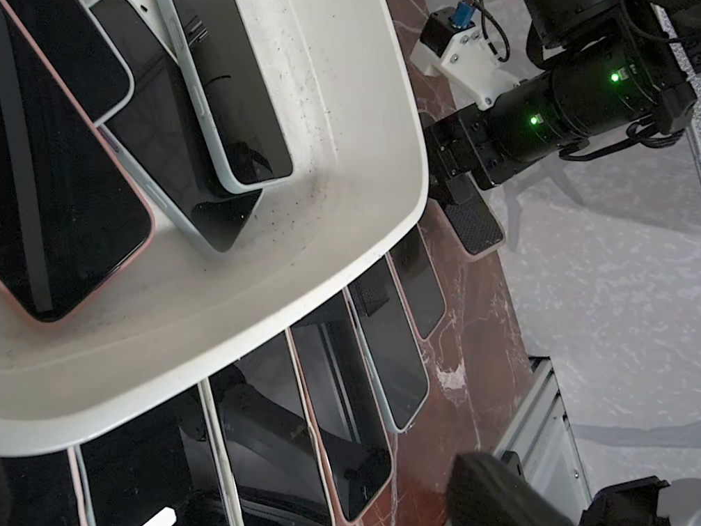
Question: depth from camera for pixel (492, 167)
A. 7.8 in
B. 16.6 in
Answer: B

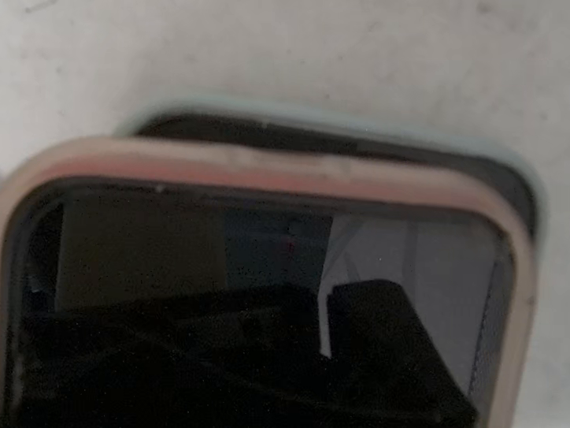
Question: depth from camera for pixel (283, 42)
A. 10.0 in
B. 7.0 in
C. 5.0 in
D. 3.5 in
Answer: D

